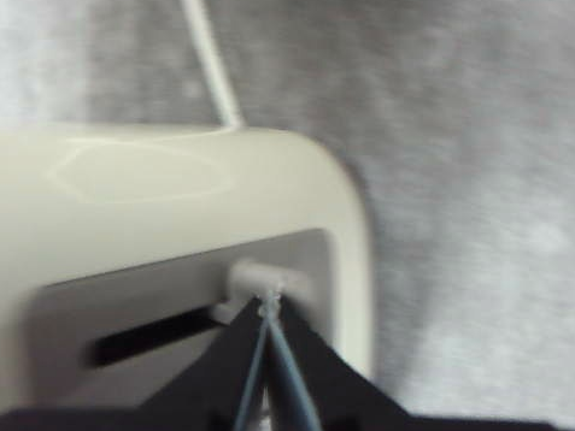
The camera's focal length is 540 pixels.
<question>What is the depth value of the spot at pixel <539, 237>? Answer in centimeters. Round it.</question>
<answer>19 cm</answer>
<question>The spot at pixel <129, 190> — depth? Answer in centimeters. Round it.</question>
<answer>14 cm</answer>
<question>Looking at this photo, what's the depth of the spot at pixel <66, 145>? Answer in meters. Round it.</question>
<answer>0.14 m</answer>
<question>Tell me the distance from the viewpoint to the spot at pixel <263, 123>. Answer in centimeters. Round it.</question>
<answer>27 cm</answer>
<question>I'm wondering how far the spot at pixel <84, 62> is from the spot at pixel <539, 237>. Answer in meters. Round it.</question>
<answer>0.31 m</answer>
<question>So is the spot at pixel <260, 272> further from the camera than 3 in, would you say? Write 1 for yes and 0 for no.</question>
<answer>1</answer>
